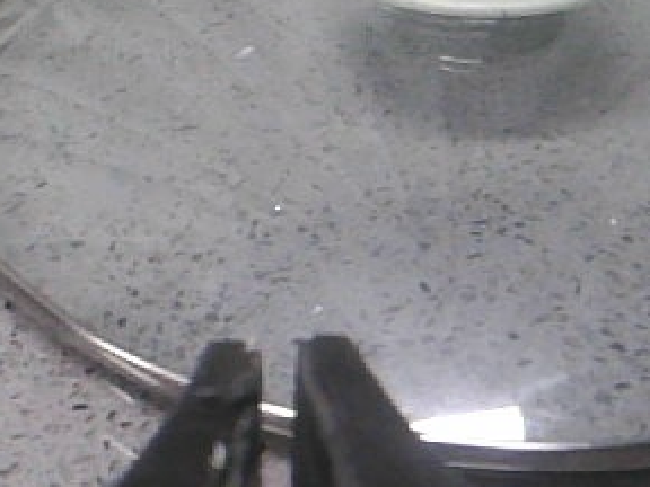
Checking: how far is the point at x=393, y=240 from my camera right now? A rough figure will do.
21 centimeters.
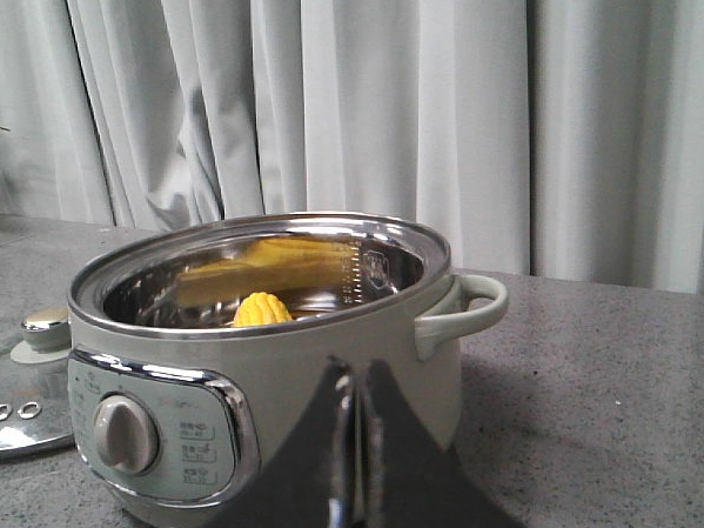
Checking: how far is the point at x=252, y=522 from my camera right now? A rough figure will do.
7 centimeters.
